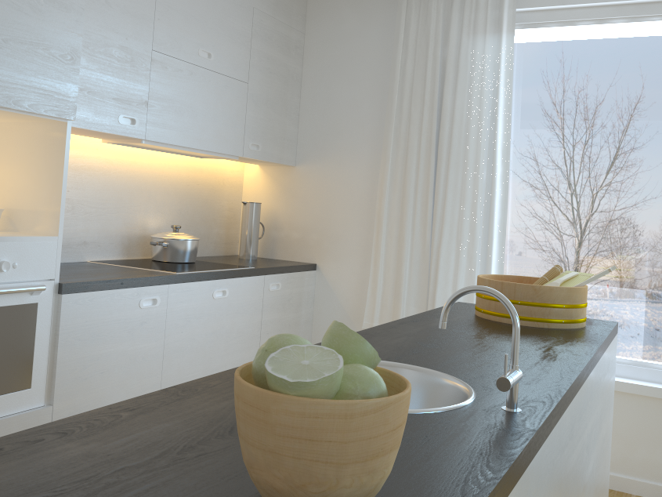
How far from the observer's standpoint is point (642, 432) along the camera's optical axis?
3.54 metres

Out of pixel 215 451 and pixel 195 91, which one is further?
pixel 195 91

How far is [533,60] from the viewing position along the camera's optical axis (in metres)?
3.80

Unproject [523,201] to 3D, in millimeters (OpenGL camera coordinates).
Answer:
(1064, 259, -3851)

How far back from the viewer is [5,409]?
2.40 meters

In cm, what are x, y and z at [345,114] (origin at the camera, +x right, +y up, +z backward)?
(9, 82, -422)

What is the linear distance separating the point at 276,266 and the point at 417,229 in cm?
82

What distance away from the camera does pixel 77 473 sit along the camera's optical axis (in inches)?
33.3

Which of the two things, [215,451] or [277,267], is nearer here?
[215,451]

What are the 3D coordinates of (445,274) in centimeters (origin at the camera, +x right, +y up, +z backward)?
(63, -14, -384)

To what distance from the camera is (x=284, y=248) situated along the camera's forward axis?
4.43m

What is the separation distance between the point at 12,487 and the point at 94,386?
2.05 meters

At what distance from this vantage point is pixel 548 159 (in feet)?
12.4

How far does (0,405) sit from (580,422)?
1.85 meters

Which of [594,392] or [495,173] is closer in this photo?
[594,392]

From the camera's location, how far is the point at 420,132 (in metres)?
3.94

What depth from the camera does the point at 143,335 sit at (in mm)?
2966

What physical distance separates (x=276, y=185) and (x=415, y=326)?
8.07 ft

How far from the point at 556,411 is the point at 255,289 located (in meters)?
2.51

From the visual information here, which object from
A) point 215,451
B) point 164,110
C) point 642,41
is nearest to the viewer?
point 215,451

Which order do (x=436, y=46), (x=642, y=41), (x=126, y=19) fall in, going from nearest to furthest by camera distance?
1. (x=126, y=19)
2. (x=642, y=41)
3. (x=436, y=46)

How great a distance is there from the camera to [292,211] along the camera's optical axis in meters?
4.40

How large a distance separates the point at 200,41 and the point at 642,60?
2277 mm
